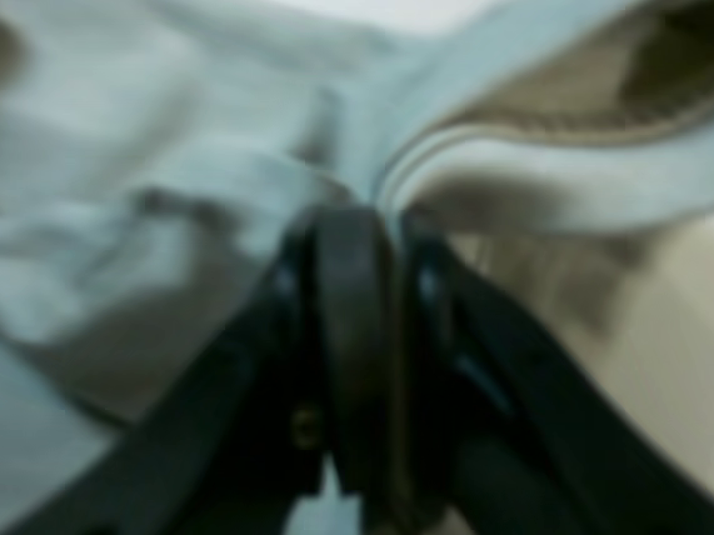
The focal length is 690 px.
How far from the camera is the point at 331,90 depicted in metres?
0.211

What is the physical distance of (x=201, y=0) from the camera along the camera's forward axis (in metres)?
0.221

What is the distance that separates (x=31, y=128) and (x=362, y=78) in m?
0.100

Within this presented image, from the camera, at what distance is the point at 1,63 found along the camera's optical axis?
8.52 inches

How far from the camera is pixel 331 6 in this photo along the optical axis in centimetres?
21.7

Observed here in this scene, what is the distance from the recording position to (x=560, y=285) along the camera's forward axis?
0.604ft

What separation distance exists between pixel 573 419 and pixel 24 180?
0.614 feet

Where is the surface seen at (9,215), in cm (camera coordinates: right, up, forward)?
(-10.1, 1.5, 20.5)

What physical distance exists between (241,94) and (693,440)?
0.551 ft

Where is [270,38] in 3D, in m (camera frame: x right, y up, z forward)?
(-0.026, 0.071, 0.218)

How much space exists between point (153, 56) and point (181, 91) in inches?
0.66

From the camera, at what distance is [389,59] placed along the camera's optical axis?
212mm

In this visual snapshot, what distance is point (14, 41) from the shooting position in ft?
0.720

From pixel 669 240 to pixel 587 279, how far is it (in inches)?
1.21

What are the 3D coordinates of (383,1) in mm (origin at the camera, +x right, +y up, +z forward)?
(8, 82, 216)

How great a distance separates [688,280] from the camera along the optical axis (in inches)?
7.68

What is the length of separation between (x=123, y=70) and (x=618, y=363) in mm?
172

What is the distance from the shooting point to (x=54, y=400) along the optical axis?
0.196m
